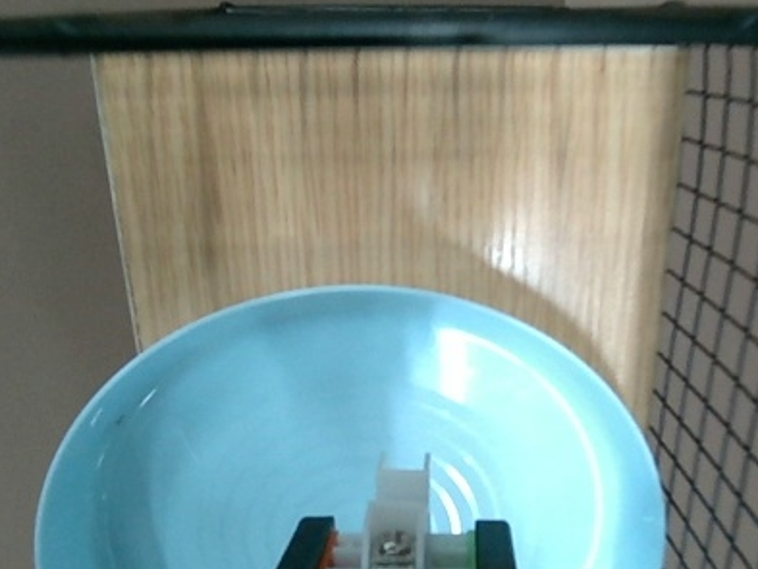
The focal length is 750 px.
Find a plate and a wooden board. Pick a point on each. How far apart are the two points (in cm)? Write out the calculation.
Plate: at (257, 423), depth: about 21.5 cm
Wooden board: at (502, 178), depth: about 20.2 cm
Gap in the image plane: about 9.7 cm
Depth gap = 21.5 - 20.2 = 1.3 cm
Straight-line distance = sqrt(gap in the image plane^2 + depth gap^2) = sqrt(9.7^2 + 1.3^2) = 9.8 cm
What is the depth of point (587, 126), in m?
0.20
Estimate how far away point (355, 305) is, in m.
0.20
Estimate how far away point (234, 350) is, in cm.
20.4
